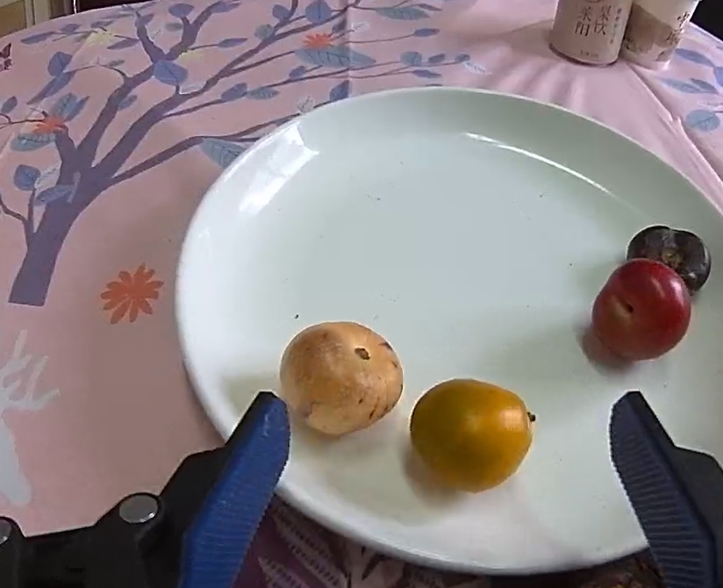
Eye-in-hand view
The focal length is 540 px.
Question: Check which of the white plate near x=457, y=179 and the tan round fruit near x=340, y=378 is farther from the camera.
Answer: The white plate

Question: Is the orange citrus near x=472, y=433 in front of the spot at x=96, y=24, as seen from the camera?
Answer: Yes

Question: Does the spot at x=117, y=184 sit beyond the 15 centimetres mark from the camera?
Answer: Yes

Question: Is the camera closer to the spot at x=236, y=181 than to the spot at x=224, y=365?
Answer: No

Question: Need depth of the spot at x=360, y=296 from the camera.
Answer: 23.4 centimetres

Question: What distance is there between the tan round fruit near x=340, y=378 and the orange citrus near x=472, y=433?
Answer: 4.3 centimetres

Question: Please report the distance between the lens and the spot at x=234, y=5.
Answer: 47.0 centimetres

Question: how far away is the white plate near x=457, y=179 from the spot at x=96, y=24
Answer: 43.2 centimetres

